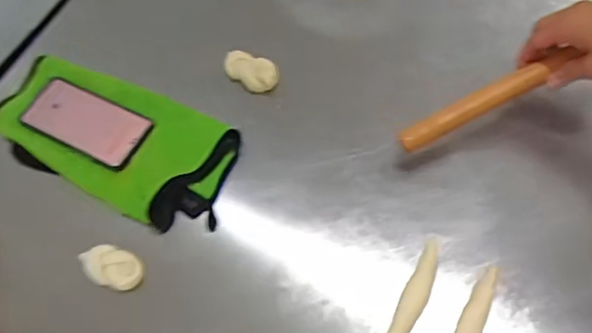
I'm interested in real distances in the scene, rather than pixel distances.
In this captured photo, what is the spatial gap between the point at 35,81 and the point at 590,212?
0.658 metres

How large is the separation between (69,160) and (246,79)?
0.739ft

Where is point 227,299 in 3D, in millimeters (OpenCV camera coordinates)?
(-74, 145, 629)

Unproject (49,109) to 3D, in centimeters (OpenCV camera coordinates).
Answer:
(-29.3, -6.7, 71.2)

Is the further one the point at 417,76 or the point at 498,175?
the point at 417,76

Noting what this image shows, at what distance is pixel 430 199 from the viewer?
2.079 ft

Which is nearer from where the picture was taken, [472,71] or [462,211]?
[462,211]

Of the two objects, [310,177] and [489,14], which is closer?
[310,177]

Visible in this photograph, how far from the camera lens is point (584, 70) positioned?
59.7cm

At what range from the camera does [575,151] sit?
2.110 ft

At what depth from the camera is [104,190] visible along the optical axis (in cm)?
66.4

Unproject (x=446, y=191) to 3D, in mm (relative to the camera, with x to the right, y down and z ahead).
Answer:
(165, 28, 633)

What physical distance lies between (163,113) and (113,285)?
208 mm

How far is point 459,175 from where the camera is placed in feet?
2.112

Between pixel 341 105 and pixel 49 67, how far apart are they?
0.358m

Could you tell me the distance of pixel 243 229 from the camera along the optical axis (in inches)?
25.23

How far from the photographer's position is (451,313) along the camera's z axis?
0.573 meters

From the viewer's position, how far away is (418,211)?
62.9 cm

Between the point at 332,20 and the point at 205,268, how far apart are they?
1.163ft

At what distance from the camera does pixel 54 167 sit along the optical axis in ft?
2.268

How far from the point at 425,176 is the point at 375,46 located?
0.185 m
